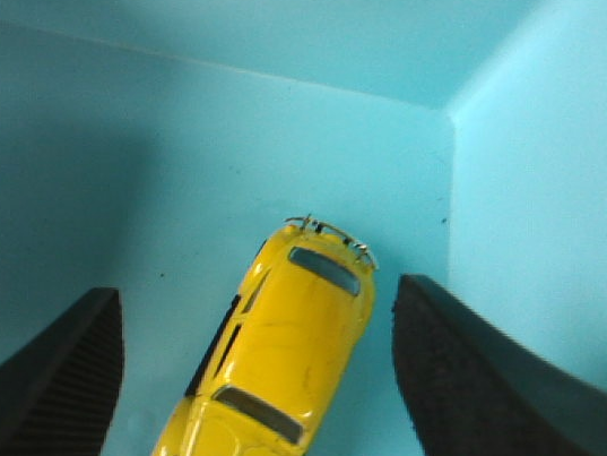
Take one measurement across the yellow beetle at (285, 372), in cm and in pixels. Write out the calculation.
Real size: about 4.3 cm
Endpoints: (217, 337), (332, 397)
Size in pixels = sqrt((332 - 217)^2 + (397 - 337)^2) = 130 px
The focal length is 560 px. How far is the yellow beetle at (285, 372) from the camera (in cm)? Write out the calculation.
Distance = focal length * real size / size in pixels = 560 * 4.3 / 130 = 18.5 cm
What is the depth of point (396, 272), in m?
0.230
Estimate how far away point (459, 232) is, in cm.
23.3
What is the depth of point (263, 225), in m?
0.229
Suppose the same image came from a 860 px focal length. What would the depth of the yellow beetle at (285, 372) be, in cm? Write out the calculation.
Distance = focal length * real size / size in pixels = 860 * 4.3 / 130 = 28.4 cm
